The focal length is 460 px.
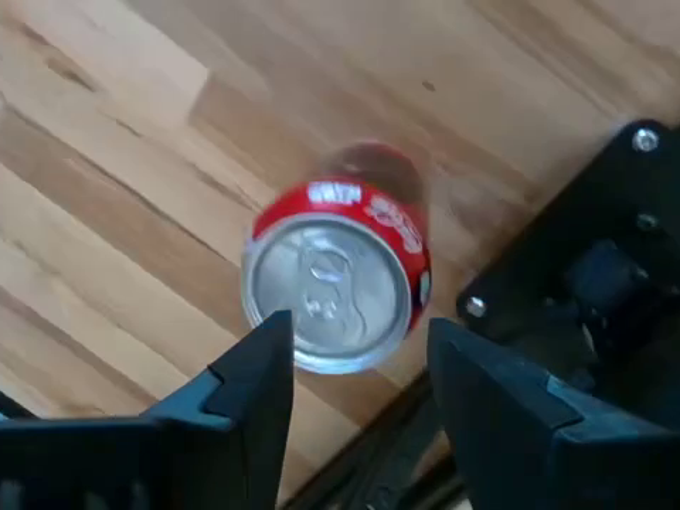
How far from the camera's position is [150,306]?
307mm

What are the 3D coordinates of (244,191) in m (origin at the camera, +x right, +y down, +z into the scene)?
(-0.056, -0.037, 0.265)

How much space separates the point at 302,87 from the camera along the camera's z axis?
0.784ft

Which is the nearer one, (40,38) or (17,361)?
(40,38)

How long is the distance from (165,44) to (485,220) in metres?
0.196

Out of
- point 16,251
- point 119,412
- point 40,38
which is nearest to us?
point 40,38

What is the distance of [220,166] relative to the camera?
0.262 metres

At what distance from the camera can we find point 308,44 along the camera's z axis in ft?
0.757

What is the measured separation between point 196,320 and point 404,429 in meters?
0.150

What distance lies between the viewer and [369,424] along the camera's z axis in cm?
30.7

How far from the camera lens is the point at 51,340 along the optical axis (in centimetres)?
33.4

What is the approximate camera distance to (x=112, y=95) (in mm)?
258

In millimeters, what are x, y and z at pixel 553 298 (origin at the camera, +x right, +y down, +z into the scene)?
(104, 21, 226)

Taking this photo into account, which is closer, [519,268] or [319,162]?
[519,268]

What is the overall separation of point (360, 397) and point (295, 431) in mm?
58

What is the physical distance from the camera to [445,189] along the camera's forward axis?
24.4cm

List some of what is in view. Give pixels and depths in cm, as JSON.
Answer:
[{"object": "red cola can", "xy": [335, 276], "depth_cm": 13.9}]

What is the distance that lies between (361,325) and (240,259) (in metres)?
0.156
